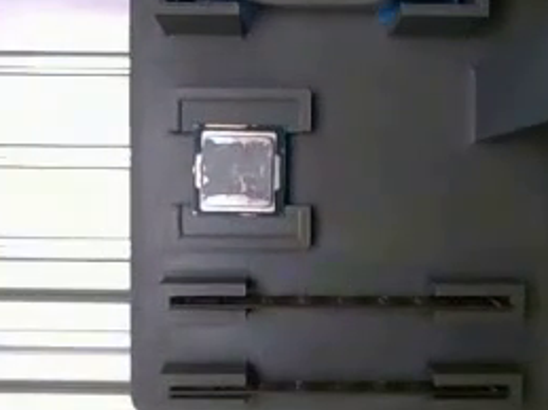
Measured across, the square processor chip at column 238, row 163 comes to four centimetres.
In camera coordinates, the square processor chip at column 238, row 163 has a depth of thirty-four centimetres.
